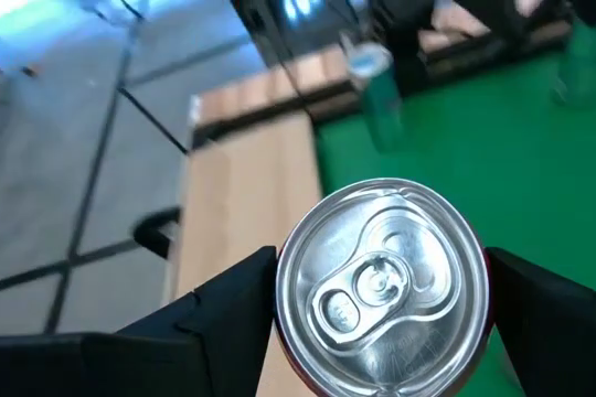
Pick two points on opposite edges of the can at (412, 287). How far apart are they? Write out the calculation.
Actual span ≈ 5.5 cm
Edge pixels: (276, 287), (489, 287)
Apparent span = 489 − 276 = 213 px
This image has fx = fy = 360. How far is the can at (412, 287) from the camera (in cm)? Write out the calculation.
Distance from the camera = focal length × actual span / apparent span = 360 × 5.5 / 213 = 9.3 cm
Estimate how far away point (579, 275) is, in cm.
36.0
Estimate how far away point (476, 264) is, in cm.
9.4
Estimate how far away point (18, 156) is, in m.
2.253
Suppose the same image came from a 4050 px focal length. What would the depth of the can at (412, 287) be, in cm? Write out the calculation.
Distance from the camera = focal length × actual span / apparent span = 4050 × 5.5 / 213 = 104.6 cm
